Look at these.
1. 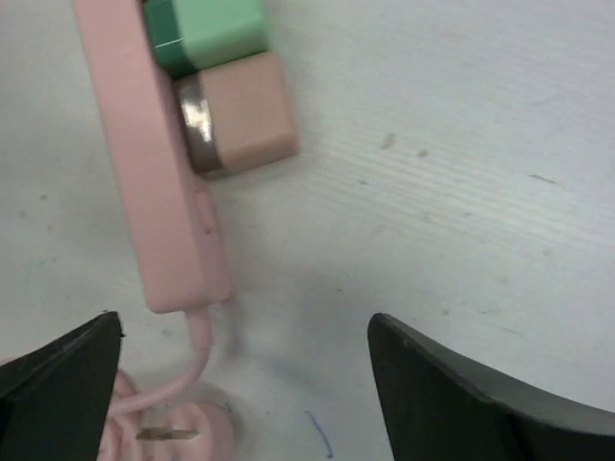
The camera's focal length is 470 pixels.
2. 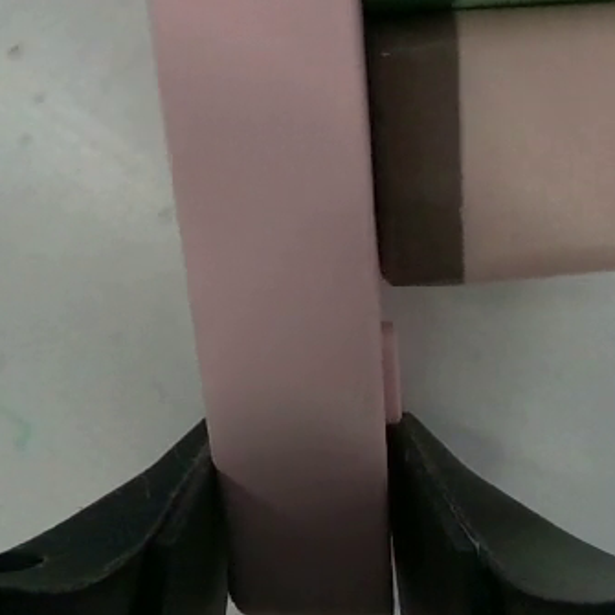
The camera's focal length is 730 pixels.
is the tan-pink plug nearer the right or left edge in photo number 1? left
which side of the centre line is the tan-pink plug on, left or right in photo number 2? right
